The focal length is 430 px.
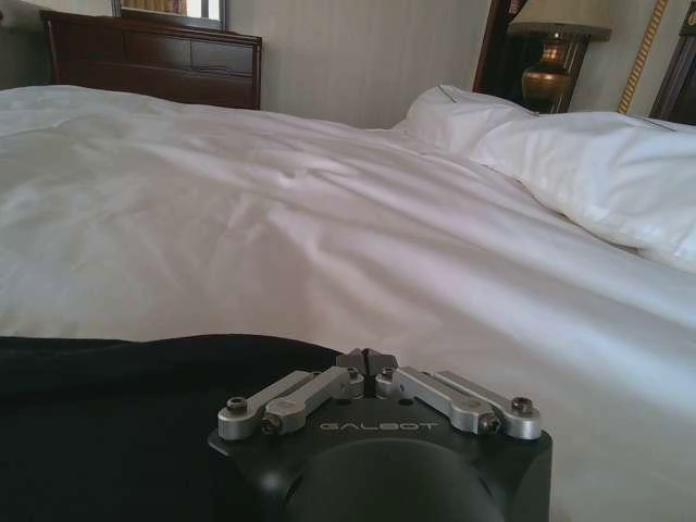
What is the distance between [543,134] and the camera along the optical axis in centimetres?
63.0

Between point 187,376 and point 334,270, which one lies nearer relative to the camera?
point 187,376

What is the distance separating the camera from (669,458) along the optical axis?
20.8 cm

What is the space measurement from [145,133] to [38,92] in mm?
540

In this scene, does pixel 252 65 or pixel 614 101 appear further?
pixel 252 65

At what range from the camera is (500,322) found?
295mm

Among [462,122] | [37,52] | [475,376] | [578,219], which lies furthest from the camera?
[37,52]

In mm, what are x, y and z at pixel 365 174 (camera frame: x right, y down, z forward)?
(30, -115, 551)

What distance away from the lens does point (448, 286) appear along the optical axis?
32.3 cm

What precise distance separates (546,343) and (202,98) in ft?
8.73

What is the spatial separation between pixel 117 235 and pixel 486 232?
1.109 ft

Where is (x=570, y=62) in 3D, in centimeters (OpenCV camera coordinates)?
(114.1, -101.0, 212.0)

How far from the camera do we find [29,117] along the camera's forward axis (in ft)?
2.32

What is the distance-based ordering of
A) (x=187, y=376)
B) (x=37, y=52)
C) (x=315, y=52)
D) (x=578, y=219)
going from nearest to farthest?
(x=187, y=376) → (x=578, y=219) → (x=37, y=52) → (x=315, y=52)

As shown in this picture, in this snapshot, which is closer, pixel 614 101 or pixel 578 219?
pixel 578 219

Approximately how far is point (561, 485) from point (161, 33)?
2817mm

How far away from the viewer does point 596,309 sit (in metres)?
0.31

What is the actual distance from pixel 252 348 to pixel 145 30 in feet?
8.93

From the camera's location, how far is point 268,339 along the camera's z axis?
0.24 m

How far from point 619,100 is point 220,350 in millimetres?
2168

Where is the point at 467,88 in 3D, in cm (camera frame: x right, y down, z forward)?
(92.7, -130.9, 317.1)

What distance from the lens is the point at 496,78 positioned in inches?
117.76

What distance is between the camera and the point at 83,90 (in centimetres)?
109.5
